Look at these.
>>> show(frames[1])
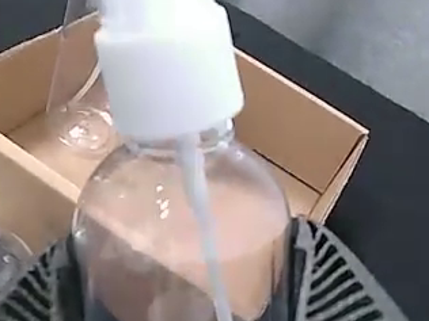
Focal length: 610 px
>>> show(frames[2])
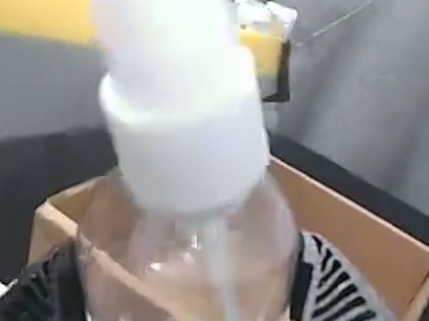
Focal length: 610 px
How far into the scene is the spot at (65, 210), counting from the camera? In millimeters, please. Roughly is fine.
~282 millimeters.

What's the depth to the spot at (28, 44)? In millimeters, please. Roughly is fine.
~83 millimeters.

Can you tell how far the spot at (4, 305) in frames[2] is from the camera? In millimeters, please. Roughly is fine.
~103 millimeters.

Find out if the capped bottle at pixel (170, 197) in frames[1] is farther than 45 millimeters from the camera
Yes.

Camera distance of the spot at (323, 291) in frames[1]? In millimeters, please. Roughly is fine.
~107 millimeters.

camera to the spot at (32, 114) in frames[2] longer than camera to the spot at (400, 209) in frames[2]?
No.

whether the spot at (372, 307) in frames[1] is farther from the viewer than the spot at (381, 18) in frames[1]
No.

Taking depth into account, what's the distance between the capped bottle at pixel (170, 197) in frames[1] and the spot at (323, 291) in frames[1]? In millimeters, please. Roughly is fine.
~31 millimeters.

